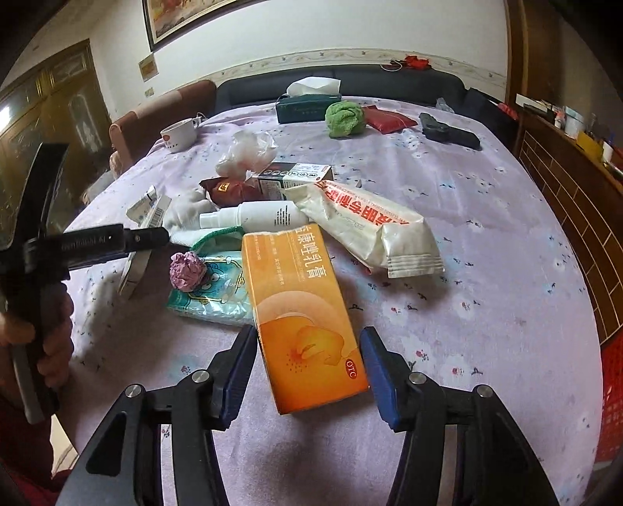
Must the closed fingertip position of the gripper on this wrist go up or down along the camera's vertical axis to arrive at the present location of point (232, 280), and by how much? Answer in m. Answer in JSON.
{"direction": "up", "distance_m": 0.029}

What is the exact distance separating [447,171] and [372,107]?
1.064 feet

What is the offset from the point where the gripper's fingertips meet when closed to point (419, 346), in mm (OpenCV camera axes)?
(70, 13, 4)

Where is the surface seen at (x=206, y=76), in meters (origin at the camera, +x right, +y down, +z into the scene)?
(-0.894, -1.717, 1.469)

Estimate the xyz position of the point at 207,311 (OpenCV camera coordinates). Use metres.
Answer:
(-0.066, 0.028, 0.149)

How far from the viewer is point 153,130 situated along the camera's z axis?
1216 mm

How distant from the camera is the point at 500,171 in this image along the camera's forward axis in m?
0.266

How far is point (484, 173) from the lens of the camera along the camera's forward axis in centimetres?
26.2

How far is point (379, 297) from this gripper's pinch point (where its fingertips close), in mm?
61

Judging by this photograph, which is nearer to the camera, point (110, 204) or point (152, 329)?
point (152, 329)

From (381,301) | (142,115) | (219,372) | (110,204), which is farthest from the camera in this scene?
(142,115)

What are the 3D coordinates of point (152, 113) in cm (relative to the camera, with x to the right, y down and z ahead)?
(-107.4, -107.9, 113.4)

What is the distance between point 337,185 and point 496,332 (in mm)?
159

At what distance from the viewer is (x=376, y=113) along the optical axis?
414 mm

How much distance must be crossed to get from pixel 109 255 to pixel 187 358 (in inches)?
3.60

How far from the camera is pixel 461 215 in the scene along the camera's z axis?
206mm

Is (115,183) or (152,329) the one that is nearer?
(152,329)

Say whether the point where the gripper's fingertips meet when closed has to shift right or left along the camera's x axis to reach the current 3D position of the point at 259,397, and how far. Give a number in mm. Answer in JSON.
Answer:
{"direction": "left", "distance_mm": 29}

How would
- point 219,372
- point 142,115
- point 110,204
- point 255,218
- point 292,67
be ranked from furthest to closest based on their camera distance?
point 292,67 → point 142,115 → point 110,204 → point 255,218 → point 219,372

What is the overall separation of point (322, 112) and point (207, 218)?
390 mm

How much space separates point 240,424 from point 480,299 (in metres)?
0.185

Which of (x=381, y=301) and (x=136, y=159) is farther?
(x=136, y=159)

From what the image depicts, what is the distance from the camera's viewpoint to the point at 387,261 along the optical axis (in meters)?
0.134

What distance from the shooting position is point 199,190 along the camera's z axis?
220 mm

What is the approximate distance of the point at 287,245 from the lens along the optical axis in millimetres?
127

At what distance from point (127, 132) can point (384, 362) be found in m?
1.784

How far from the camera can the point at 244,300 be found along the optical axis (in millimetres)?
149
